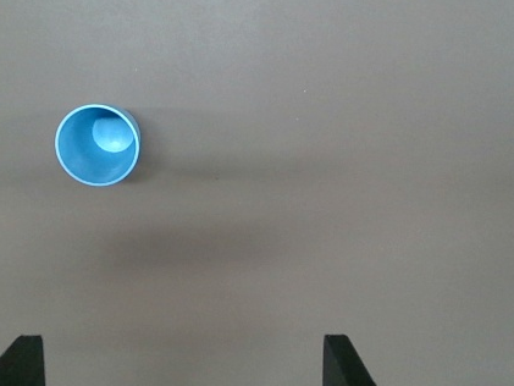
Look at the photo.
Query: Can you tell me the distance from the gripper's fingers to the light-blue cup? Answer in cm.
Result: The gap from the gripper tips to the light-blue cup is around 41.1 cm.
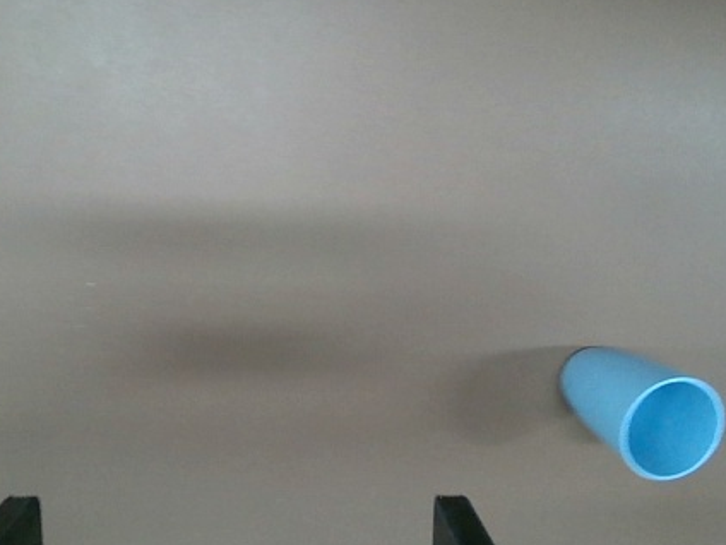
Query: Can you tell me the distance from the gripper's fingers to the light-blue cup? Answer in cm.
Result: The gap from the gripper tips to the light-blue cup is around 44.6 cm.
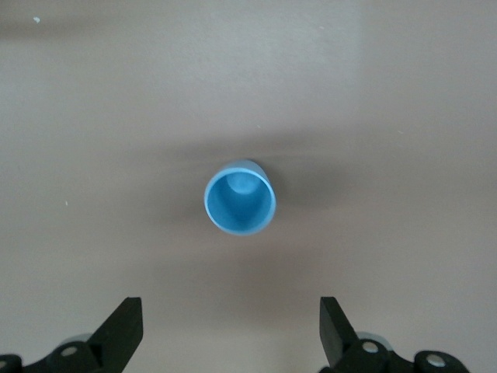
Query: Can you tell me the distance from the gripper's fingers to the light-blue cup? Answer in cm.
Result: The gap from the gripper tips to the light-blue cup is around 27.7 cm.
